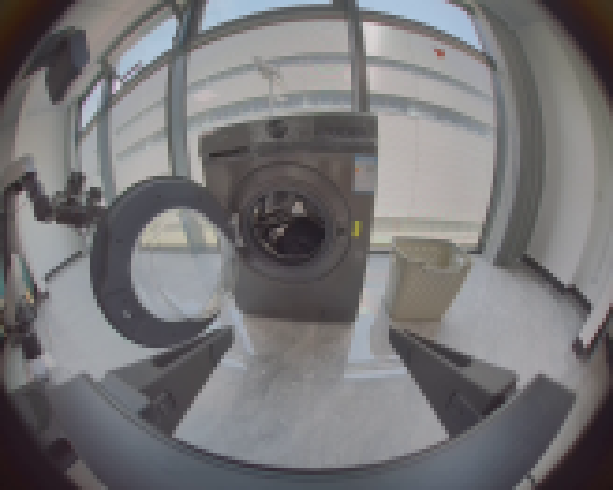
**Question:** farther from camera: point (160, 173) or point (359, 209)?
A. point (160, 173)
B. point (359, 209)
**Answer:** A

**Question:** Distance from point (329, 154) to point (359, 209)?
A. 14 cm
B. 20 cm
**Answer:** B

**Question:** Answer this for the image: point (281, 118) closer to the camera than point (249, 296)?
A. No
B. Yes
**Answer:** B

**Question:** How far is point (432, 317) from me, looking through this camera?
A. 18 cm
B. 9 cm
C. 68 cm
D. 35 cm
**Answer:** C

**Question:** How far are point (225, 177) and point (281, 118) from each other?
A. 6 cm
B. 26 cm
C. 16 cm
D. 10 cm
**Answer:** B

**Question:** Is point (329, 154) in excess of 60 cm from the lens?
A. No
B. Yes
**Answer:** A

